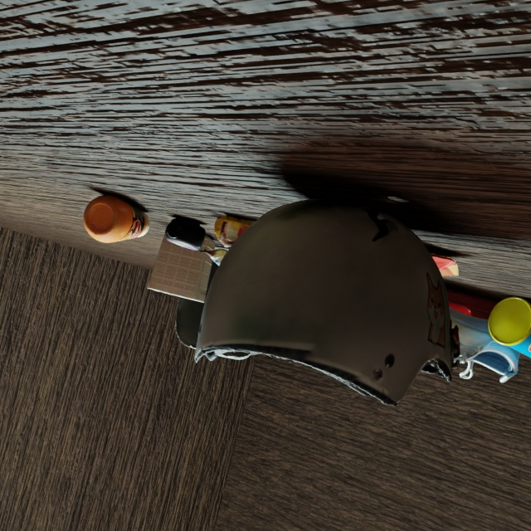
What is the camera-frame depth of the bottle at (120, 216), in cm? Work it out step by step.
Edge pixels: (83, 219), (148, 219)
Actual size across the view ≈ 9.5 cm
Apparent size = 148 − 83 = 65 px
Focal length ≈ 760 px
Depth = focal length × actual size / apparent size = 760 × 9.5 / 65 = 111.1 cm
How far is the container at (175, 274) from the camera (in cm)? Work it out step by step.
Edge pixels: (154, 262), (209, 280)
Actual size across the view ≈ 9.9 cm
Apparent size = √((209 − 154)² + (280 − 262)²) = 58 px
Depth = focal length × actual size / apparent size = 760 × 9.9 / 58 = 129.7 cm
